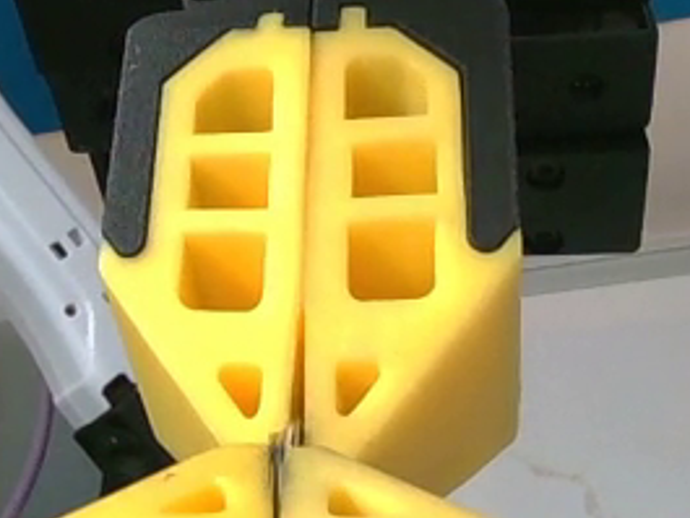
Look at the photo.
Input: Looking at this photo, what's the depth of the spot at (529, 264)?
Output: 0.710 m
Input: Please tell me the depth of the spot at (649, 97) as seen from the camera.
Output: 0.166 m
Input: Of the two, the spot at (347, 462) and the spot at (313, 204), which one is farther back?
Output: the spot at (313, 204)
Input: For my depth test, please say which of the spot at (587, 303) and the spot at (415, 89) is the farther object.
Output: the spot at (587, 303)
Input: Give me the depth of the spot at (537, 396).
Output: 0.609 m
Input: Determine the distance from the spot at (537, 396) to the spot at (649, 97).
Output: 0.459 m
